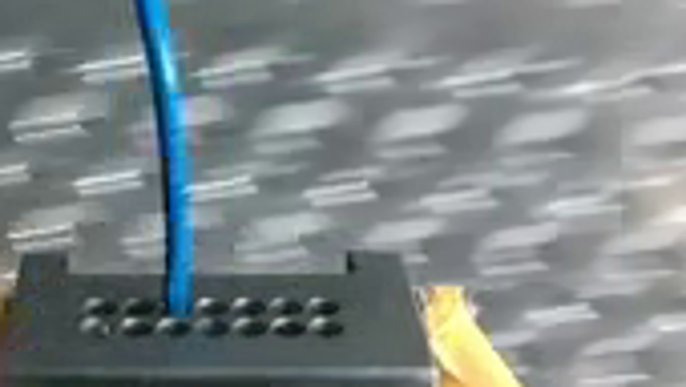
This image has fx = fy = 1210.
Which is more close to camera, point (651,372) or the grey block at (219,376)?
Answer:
the grey block at (219,376)
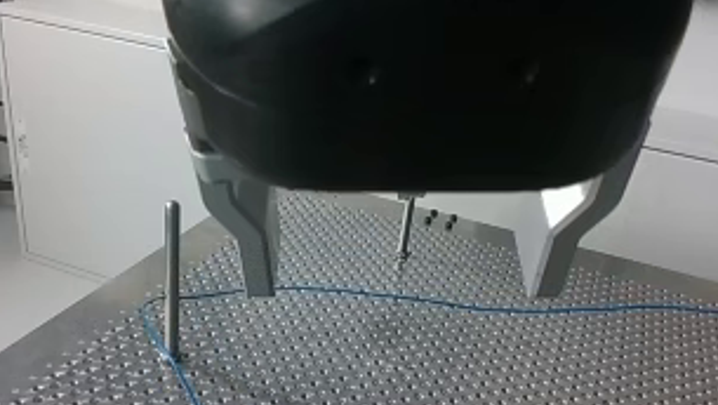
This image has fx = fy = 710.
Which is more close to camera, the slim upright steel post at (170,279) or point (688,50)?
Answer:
the slim upright steel post at (170,279)
